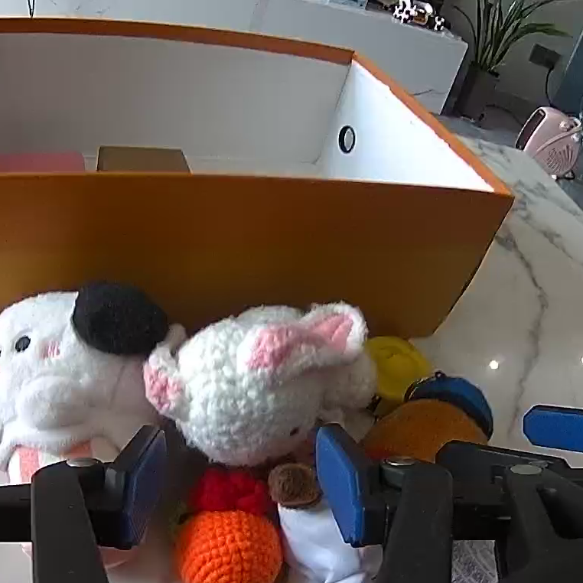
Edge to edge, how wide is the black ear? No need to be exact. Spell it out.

Thirty-six millimetres.

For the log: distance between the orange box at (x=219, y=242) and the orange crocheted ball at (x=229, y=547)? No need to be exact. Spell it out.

One hundred thirty-three millimetres.

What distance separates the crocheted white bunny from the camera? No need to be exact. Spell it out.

One hundred eighty-two millimetres.

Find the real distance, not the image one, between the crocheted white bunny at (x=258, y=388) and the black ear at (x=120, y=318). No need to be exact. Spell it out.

Fifty-nine millimetres.

